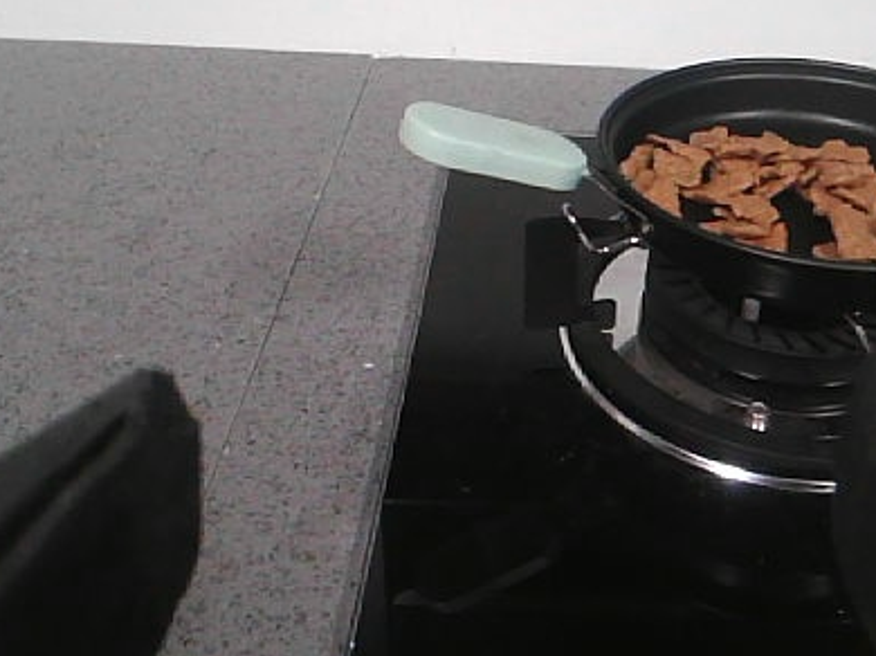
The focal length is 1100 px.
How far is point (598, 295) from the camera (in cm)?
45.9
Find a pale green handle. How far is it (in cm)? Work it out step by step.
Location: (452, 138)
Edge pixels: (400, 125), (586, 168)
Size in the image = √((586 - 400)² + (168 - 125)²) = 191 px
True size ≈ 6.4 cm
Depth = focal length · true size / size in the image = 1100 · 6.4 / 191 = 36.9 cm
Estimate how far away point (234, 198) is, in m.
0.54
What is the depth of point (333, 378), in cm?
43.2
